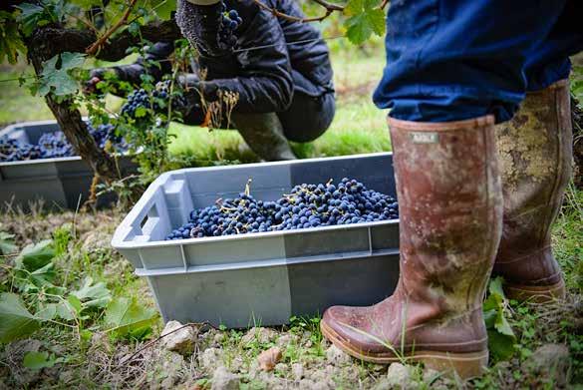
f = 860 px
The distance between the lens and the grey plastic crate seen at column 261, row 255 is 158.6 cm.
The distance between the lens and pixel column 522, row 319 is 156.9 cm.
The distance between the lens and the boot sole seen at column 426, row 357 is 146.1 cm.
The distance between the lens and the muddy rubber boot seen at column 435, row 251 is 137.3 cm.
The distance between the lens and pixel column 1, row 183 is 233.2 cm.
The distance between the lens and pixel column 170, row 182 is 191.0 cm.
